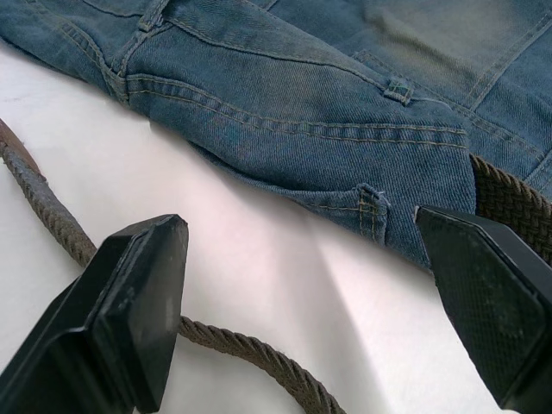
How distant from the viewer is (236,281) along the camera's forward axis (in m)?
0.150

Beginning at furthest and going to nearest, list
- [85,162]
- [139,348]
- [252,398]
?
[85,162]
[252,398]
[139,348]

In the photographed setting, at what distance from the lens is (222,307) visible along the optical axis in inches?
5.57

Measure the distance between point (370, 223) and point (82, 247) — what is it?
117mm

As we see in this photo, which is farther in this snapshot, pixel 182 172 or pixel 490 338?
pixel 182 172

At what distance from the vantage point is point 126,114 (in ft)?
0.666

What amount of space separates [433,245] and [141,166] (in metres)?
0.149

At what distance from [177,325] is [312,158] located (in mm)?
104

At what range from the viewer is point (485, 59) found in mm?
222

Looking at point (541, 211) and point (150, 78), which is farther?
point (150, 78)

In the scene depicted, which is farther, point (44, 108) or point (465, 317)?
point (44, 108)

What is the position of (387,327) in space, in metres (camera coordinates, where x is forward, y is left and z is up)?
(0.144, -0.050, -0.053)

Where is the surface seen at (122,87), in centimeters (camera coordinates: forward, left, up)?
(19.9, 8.8, 6.9)

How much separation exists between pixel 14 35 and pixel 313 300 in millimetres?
254

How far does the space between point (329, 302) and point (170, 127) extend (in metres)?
0.131

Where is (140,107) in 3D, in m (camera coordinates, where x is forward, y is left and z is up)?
(0.202, 0.078, 0.058)

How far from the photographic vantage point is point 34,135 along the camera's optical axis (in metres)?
0.184

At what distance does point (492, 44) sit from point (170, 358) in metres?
0.279

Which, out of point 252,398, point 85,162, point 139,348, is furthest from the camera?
point 85,162

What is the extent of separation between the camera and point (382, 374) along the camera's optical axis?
0.437 feet

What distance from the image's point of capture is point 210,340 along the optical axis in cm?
11.5

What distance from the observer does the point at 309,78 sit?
18.3 centimetres

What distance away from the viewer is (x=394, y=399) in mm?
128
